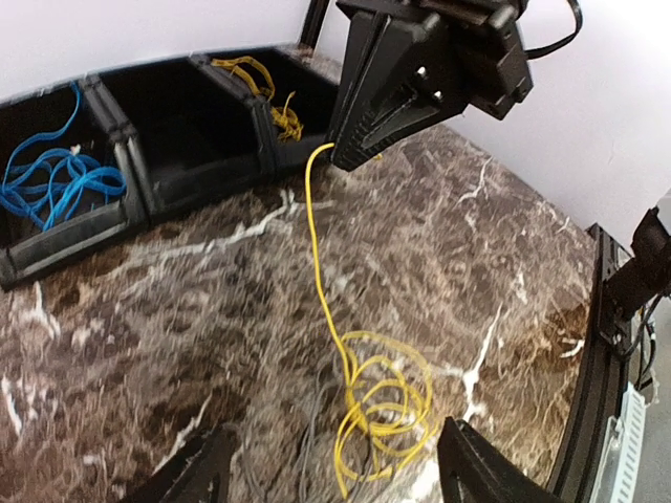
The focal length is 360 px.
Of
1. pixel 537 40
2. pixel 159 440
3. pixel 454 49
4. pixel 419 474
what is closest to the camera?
pixel 454 49

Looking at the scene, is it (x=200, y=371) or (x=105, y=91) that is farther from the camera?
(x=105, y=91)

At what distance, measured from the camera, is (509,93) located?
0.142 m

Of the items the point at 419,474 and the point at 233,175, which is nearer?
the point at 419,474

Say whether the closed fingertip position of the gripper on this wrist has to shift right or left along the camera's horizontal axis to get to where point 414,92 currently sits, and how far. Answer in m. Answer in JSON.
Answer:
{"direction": "right", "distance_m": 0.040}

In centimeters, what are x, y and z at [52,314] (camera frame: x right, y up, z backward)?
(-19.2, -4.3, -20.0)

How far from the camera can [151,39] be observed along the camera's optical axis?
1.521ft

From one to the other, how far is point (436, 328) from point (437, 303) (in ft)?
0.088

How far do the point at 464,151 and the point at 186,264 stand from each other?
18.06 inches

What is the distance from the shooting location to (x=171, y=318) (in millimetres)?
230

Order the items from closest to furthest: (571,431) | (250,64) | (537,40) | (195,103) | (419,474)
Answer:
(419,474) → (571,431) → (195,103) → (250,64) → (537,40)

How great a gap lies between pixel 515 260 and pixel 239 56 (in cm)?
40.3

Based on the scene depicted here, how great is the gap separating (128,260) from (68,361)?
91 millimetres

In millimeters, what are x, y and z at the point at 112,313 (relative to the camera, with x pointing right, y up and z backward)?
(-148, -42, -217)

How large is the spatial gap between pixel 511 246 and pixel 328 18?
637 millimetres

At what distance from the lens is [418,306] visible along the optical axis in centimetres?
29.8

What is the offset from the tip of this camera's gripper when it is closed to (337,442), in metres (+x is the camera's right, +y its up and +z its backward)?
(0.004, -0.066, -0.114)

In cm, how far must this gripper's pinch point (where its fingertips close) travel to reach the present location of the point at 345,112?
13.5

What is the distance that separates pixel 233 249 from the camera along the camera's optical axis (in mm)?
284

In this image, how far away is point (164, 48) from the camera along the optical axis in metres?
0.496

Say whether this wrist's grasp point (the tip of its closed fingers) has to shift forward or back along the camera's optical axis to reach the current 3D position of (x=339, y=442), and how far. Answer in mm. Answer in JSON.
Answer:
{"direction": "forward", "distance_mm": 114}

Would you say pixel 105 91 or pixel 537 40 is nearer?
pixel 105 91

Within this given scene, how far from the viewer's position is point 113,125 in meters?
0.223

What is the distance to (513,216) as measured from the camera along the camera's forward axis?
1.466 feet

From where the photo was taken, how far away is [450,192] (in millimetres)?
433

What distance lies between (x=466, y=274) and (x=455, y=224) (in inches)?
2.87

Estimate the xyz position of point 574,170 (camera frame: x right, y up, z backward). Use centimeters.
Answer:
(44.7, 14.9, -53.3)
